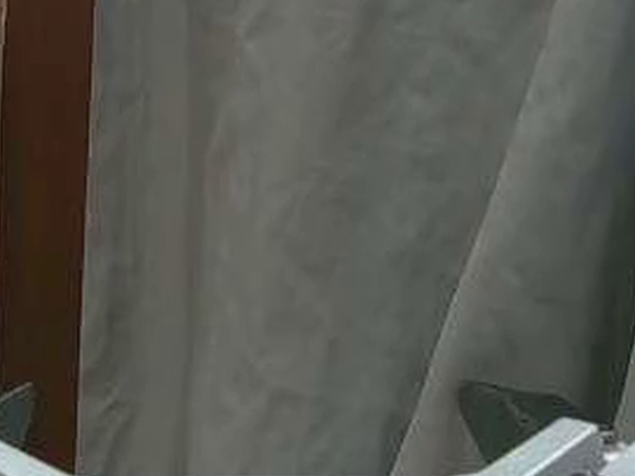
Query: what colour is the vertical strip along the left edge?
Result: reddish brown
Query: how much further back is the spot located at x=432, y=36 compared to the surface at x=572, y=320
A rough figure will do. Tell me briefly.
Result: Roughly 4 cm.
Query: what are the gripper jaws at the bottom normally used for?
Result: grasping and holding objects
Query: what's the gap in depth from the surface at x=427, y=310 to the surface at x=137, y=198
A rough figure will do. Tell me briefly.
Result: About 9 cm further away.
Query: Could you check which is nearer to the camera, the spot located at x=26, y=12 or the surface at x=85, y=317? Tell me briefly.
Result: That would be the spot located at x=26, y=12.
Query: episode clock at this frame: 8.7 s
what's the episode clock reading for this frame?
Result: 8.7 s
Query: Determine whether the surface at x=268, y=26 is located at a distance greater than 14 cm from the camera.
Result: yes
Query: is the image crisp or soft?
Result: soft and a bit blurry
